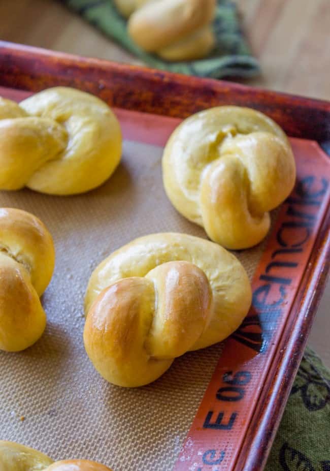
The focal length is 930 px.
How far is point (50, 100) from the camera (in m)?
0.535
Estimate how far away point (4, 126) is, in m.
0.507
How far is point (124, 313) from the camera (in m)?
0.433
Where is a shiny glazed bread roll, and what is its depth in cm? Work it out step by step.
Location: (161, 304)
Opposite edges: (87, 350), (236, 258)
Size in the image = sqrt((236 - 87)^2 + (350 - 258)^2) = 175 px
True size ≈ 8.3 cm
Distance from the camera = focal length * true size / size in the image = 930 * 8.3 / 175 = 44.1 cm
